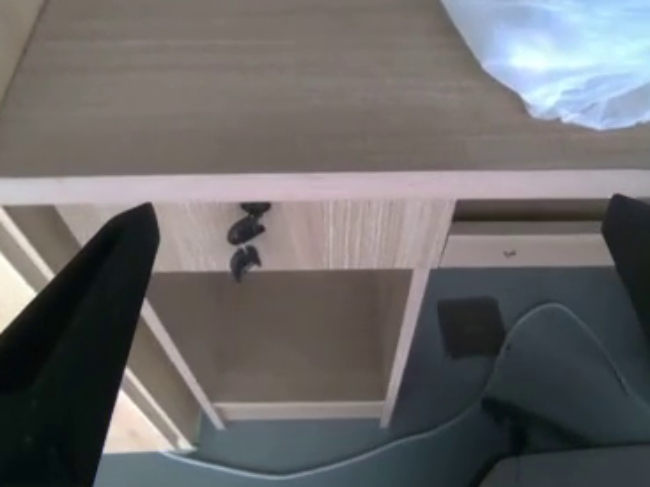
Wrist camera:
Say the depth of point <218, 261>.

It's 0.451 m away.

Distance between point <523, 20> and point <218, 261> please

Roughly 0.267 m.

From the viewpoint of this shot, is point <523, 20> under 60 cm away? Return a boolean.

True

